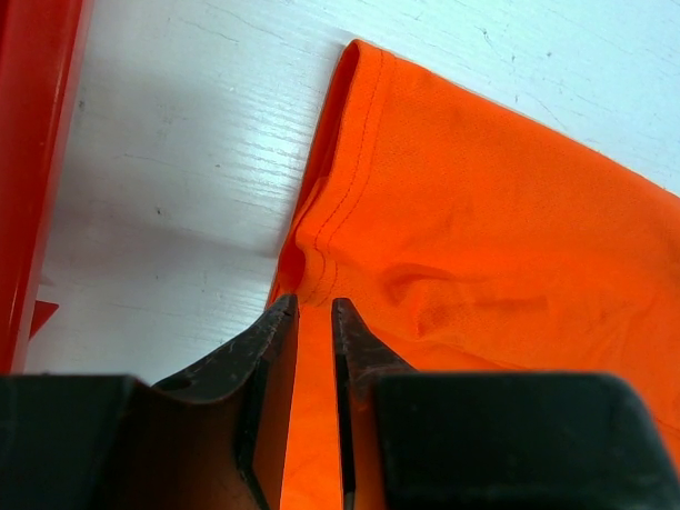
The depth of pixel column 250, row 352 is 0.094 m.
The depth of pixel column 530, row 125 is 0.209 m.
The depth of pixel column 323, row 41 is 0.186 m.
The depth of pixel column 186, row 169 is 0.183 m.
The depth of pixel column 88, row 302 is 0.184 m.
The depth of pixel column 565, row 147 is 0.216 m.
